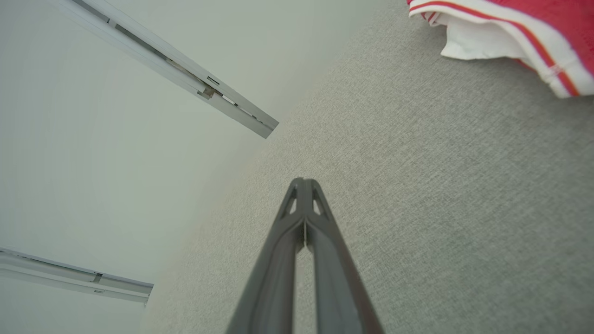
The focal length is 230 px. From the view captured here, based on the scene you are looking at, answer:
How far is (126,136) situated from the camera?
2.194 feet

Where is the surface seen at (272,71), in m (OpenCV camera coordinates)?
(-0.066, -0.267, 0.651)

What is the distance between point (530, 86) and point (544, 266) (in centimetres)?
10.3

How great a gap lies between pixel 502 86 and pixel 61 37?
32.05 inches

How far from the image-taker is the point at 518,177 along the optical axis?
0.385 feet

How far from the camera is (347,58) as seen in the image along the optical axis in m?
0.33

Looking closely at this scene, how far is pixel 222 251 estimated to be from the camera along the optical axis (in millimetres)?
339

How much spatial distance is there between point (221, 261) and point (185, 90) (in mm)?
506

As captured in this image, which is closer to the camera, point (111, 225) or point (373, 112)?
point (373, 112)

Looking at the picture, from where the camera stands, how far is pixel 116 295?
0.96 m

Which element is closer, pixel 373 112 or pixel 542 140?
pixel 542 140

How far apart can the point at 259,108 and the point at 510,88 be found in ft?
2.08

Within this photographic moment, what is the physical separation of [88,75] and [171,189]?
1.338 feet

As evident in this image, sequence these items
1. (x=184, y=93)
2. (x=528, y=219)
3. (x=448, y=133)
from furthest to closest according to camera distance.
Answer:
(x=184, y=93) > (x=448, y=133) > (x=528, y=219)

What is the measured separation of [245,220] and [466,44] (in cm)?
30.6

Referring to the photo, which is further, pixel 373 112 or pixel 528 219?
pixel 373 112

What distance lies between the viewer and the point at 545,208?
0.10m

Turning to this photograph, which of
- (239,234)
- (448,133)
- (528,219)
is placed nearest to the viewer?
(528,219)

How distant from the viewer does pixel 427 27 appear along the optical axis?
22.6 centimetres

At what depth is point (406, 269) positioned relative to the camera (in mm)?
140

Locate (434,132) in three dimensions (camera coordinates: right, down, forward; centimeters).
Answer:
(10.1, -2.4, 16.5)

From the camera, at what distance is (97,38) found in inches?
20.57

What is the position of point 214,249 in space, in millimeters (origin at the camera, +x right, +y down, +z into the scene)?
(-130, 136, 367)
